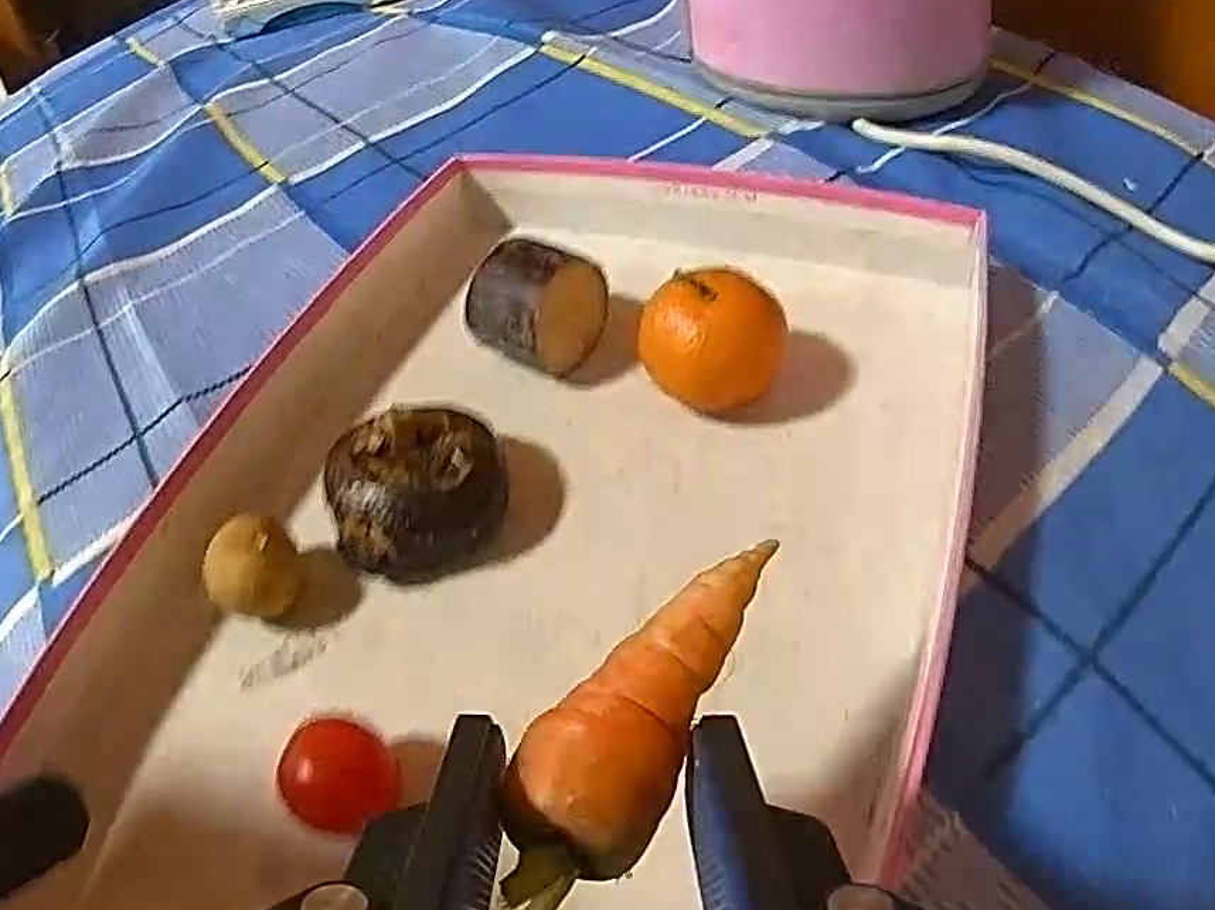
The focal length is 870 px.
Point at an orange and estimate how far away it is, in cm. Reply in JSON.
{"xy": [712, 338], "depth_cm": 21.3}
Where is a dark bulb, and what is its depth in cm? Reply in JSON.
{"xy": [418, 491], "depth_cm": 20.3}
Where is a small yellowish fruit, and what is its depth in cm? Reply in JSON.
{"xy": [255, 565], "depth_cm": 19.7}
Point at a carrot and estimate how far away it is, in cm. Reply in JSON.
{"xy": [656, 682], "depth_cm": 11.9}
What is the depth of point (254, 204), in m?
0.376
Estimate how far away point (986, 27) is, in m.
0.313
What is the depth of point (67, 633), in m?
0.184
